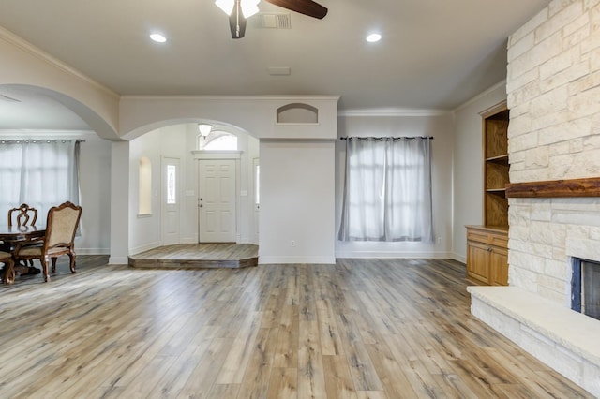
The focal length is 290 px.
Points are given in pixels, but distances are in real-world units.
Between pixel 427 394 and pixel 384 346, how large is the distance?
595 millimetres

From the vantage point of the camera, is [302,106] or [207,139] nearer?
[302,106]

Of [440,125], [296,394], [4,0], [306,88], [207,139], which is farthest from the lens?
[207,139]

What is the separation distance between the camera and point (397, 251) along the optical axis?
589 cm

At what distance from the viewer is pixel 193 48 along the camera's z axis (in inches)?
135

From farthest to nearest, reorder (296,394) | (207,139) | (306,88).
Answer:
(207,139)
(306,88)
(296,394)

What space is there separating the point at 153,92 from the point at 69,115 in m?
2.19

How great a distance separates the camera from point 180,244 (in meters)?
6.94

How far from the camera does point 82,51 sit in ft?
11.5

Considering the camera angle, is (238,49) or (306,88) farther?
(306,88)

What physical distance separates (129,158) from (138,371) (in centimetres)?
440

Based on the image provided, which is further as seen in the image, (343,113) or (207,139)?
(207,139)

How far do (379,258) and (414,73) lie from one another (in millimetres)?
3412

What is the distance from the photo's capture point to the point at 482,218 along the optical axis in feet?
15.1

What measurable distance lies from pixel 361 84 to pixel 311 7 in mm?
2493

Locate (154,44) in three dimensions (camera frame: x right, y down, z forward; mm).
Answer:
(-1666, -1773, 3344)

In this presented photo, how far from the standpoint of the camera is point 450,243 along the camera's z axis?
5.85 meters

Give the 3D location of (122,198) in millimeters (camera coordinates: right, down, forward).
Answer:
(-3240, -26, 5336)

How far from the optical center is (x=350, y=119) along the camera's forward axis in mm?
5938

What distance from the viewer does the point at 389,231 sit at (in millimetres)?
5711

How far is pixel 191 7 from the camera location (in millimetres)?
2693

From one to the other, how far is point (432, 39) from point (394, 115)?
2690 millimetres

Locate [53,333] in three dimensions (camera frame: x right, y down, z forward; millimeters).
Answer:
(-2177, 1190, 2588)
